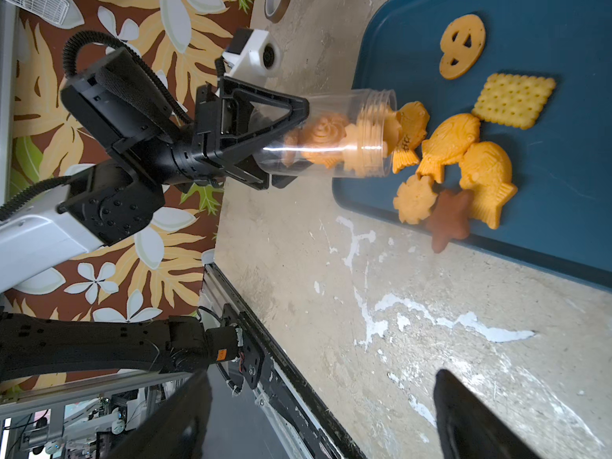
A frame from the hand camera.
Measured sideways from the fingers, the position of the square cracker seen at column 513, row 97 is 14 centimetres right.
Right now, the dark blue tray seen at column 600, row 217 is 20 centimetres from the gripper tips.
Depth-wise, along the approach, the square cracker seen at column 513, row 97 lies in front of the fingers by 16 centimetres.
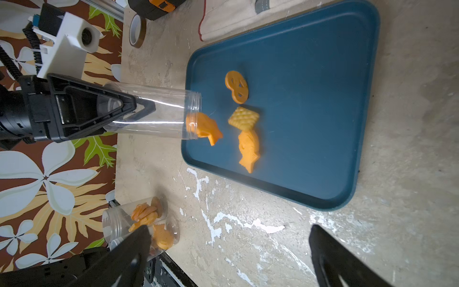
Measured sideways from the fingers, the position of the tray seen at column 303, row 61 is 10 centimetres right.
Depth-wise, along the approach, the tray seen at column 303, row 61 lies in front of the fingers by 17 centimetres.
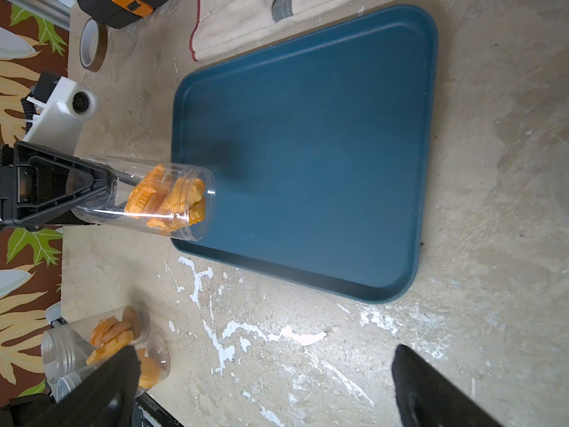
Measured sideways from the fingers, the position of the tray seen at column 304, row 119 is 4 centimetres right.
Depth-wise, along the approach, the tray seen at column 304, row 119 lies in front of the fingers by 20 centimetres.
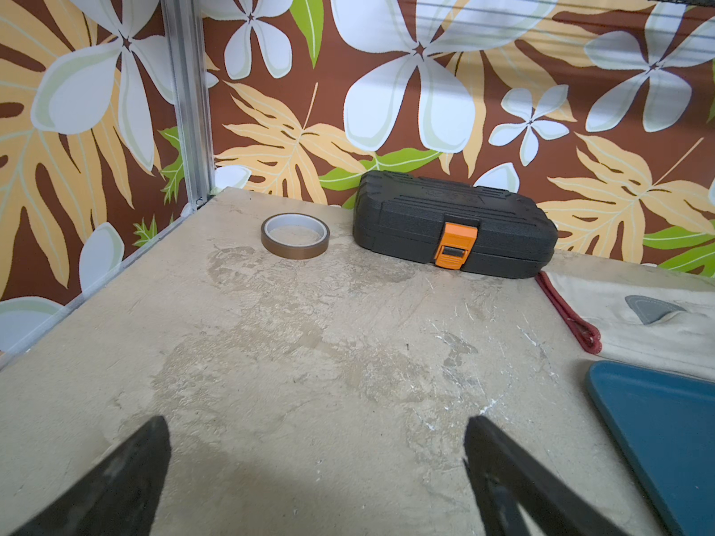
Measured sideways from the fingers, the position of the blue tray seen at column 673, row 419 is 28 centimetres right.
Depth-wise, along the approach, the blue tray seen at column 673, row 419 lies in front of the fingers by 10 centimetres.
